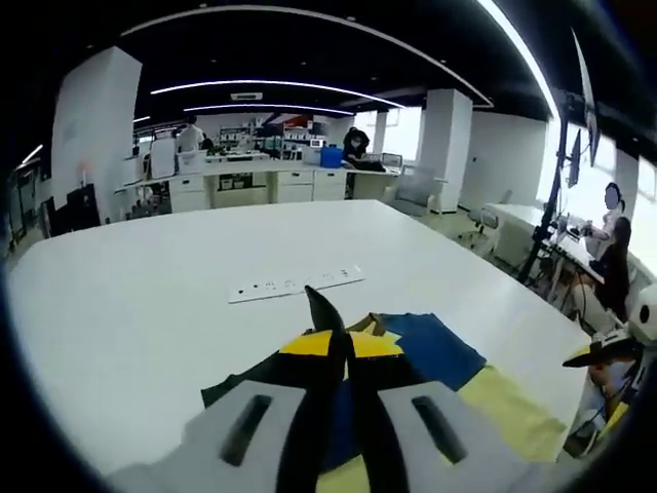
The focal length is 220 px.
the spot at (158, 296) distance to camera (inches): 12.5
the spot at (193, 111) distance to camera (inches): 180.0
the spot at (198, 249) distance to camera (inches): 20.0
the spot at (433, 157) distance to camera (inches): 155.8
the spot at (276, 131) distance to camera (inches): 212.4
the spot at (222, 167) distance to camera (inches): 83.6
